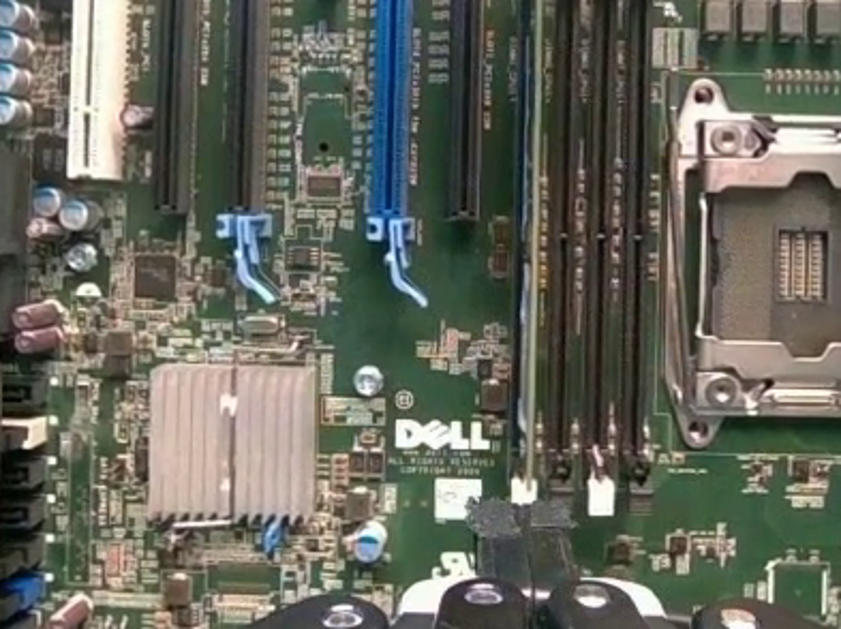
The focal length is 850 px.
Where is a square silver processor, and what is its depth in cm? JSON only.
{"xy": [803, 251], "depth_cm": 23.6}
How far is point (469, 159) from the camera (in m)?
0.235
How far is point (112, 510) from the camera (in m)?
0.238
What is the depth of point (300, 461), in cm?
23.2
